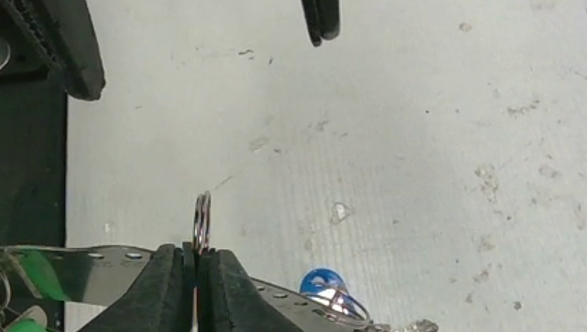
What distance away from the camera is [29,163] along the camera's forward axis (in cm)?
33.4

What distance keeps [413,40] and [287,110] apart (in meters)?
0.089

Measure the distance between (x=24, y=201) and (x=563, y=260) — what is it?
28.1 centimetres

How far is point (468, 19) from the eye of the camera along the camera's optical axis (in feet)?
1.279

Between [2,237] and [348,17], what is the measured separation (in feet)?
0.785

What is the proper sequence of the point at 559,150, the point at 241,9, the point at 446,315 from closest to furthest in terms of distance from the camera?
the point at 446,315, the point at 559,150, the point at 241,9

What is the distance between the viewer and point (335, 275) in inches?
12.39

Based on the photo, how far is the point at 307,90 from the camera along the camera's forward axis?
363mm

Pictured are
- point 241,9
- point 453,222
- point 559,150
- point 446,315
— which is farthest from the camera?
point 241,9

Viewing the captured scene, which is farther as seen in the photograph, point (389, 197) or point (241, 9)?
point (241, 9)

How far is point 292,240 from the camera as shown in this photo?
32.3 cm

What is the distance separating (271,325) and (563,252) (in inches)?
10.68

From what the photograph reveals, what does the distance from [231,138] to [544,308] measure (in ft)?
0.589

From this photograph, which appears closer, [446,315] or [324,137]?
[446,315]

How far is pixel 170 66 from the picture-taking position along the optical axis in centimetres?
36.8

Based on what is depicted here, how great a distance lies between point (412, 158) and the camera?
1.137 feet

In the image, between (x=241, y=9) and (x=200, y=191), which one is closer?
(x=200, y=191)

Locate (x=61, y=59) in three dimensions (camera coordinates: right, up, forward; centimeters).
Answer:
(-4.7, 2.2, 12.0)

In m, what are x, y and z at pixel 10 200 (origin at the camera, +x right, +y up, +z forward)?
(-0.156, -0.019, 0.323)

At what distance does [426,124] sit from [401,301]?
0.334ft

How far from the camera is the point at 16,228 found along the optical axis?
31.6cm

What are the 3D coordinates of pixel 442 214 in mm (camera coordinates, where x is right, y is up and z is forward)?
(76, -25, 333)

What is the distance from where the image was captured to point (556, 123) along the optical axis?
36.0 cm
